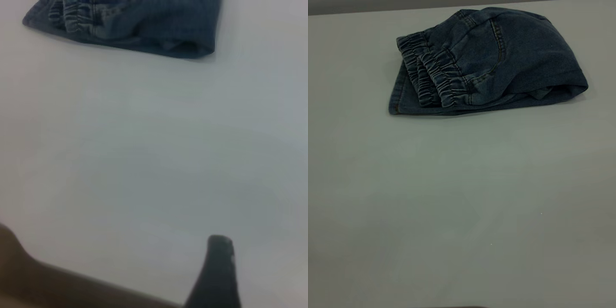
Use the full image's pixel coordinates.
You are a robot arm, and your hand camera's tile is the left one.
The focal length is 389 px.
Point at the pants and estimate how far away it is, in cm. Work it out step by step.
Location: (131, 26)
Endpoints: (37, 29), (215, 29)
Size in the image = 215 − 37 = 178 px
Physical size ≈ 23.7 cm
Distance from the camera = focal length × physical size / size in the image = 389 × 23.7 / 178 = 51.8 cm
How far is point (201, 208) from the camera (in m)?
0.405
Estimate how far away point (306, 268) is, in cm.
37.4
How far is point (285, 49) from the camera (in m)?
0.499
